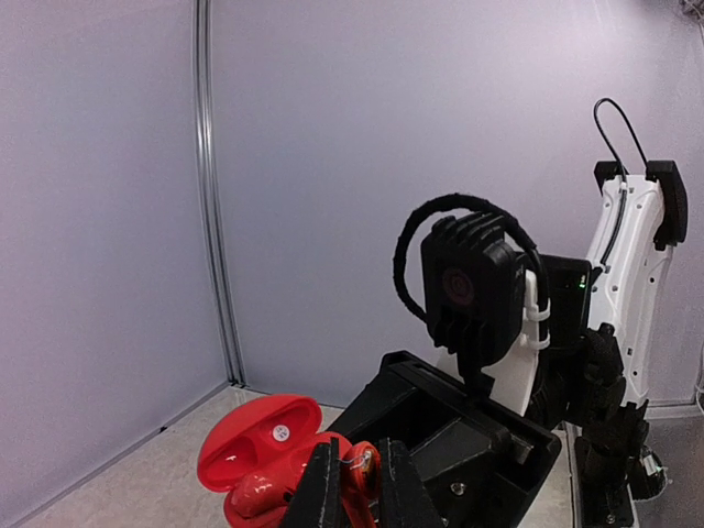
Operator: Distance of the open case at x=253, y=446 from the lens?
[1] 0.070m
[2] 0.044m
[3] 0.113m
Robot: 3
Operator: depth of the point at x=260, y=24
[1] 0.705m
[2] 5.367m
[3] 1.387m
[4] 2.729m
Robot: 1
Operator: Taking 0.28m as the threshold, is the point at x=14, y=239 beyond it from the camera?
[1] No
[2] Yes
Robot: 2
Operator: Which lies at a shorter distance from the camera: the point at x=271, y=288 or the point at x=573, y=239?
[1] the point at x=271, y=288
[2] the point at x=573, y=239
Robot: 2
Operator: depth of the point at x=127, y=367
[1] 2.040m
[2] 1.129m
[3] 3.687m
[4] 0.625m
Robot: 4
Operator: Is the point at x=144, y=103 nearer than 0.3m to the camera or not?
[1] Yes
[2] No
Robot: 2
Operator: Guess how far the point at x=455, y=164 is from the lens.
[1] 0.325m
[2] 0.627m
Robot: 2
